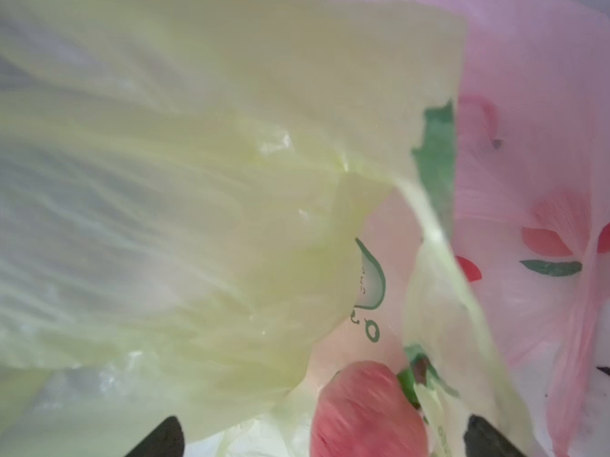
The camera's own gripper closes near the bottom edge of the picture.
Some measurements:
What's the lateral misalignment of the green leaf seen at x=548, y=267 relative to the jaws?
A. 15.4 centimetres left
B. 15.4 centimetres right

B

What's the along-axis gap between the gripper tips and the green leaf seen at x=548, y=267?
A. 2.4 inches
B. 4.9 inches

B

